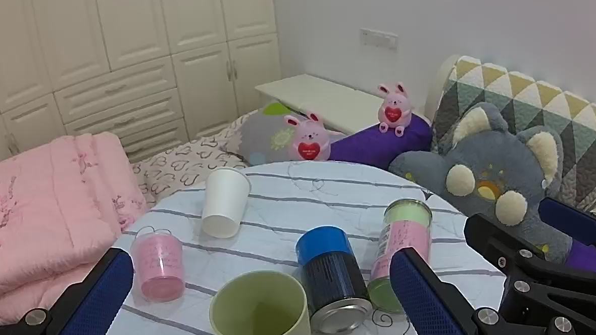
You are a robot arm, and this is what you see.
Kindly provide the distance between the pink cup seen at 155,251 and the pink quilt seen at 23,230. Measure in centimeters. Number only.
70.2
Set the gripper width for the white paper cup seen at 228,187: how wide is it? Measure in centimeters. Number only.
5.8
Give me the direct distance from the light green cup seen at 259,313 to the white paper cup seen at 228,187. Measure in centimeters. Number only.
20.9
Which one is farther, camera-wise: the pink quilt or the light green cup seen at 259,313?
pink quilt
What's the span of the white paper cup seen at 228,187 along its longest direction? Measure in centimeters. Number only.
10.3
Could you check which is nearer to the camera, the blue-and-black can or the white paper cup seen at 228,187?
blue-and-black can
